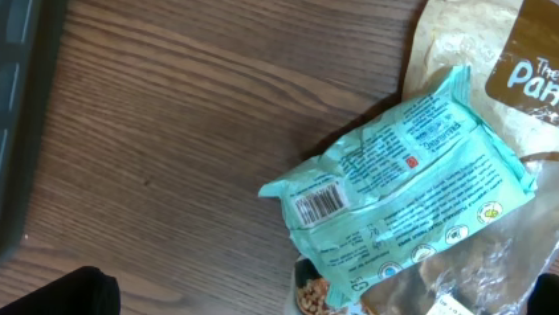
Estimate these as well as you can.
> Would you say the spot at pixel column 428, row 17 lies more than 10in from where the camera is? (yes/no)
No.
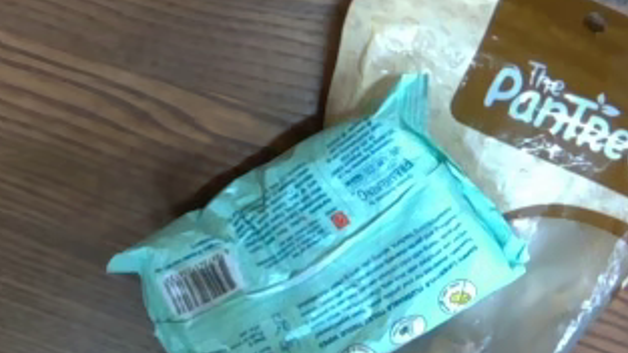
> Would you say the spot at pixel column 129, row 17 lies more than 8in from where the camera is? (yes/no)
Yes.
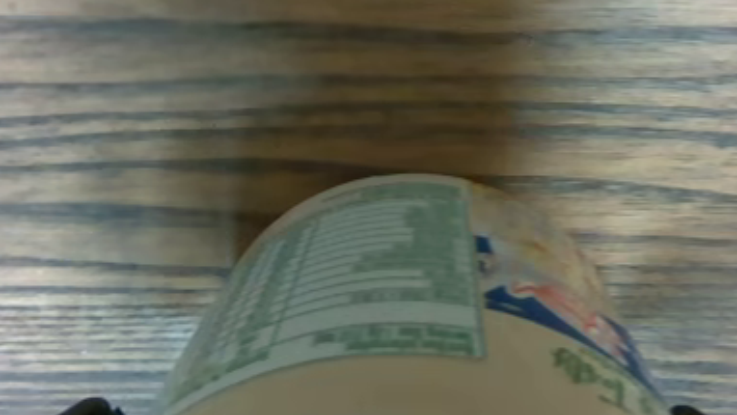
> Would you say the spot at pixel column 500, row 251 lies more than 7in from where the camera is? (yes/no)
No.
